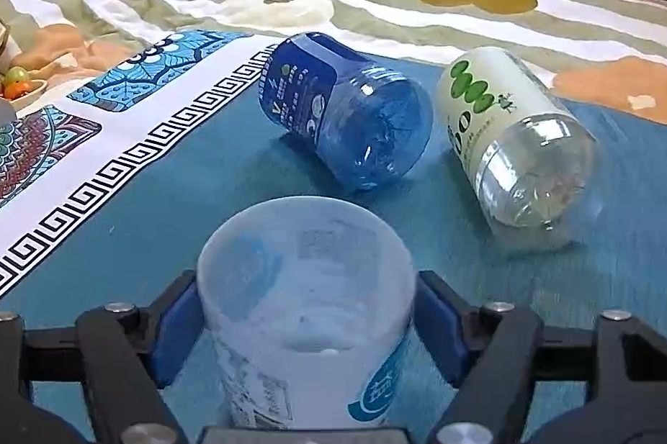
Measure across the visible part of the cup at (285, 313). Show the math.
Actual span ≈ 4.7 cm
Opposite edges: (204, 313), (410, 313)
Apparent span = 410 - 204 = 206 px
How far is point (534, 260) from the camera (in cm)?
23.6
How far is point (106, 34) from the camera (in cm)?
104.0
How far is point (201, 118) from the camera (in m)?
0.37
